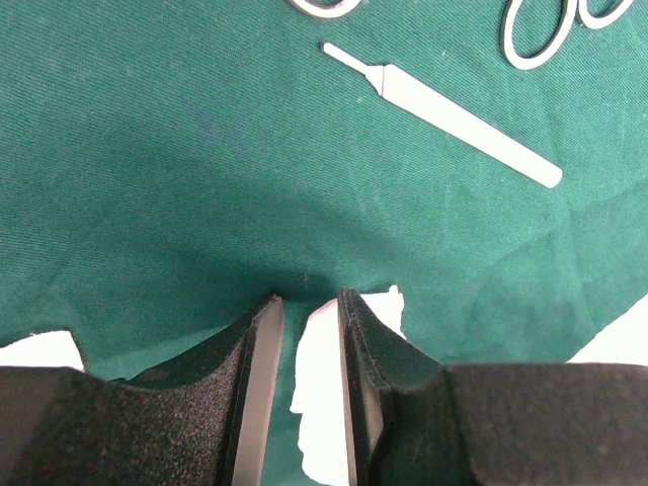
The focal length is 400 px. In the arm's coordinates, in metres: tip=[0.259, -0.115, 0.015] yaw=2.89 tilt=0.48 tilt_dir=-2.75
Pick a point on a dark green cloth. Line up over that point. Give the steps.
Dark green cloth: pixel (198, 166)
Spot straight below the gripper: (307, 295)
Error right in the image ≈ -0.030 m
Error up in the image ≈ 0.057 m
Image right, in the arm's axes = (cos(yaw), sin(yaw)) = (cos(2.89), sin(2.89)) = (-0.969, 0.249)
Image up, in the arm's axes = (-sin(yaw), cos(yaw)) = (-0.249, -0.969)
Move = error right * image right + error up * image up = -0.030 * (-0.969, 0.249) + 0.057 * (-0.249, -0.969) = (0.015, -0.063) m
New position = tip + move = (0.259, -0.115) + (0.015, -0.063) = (0.274, -0.178) m
Distance to move = sqrt(0.015^2 + (-0.063)^2) = 0.065 m
Lined up before moving (within 0.02 m)? 0.065 >= 0.02, so no
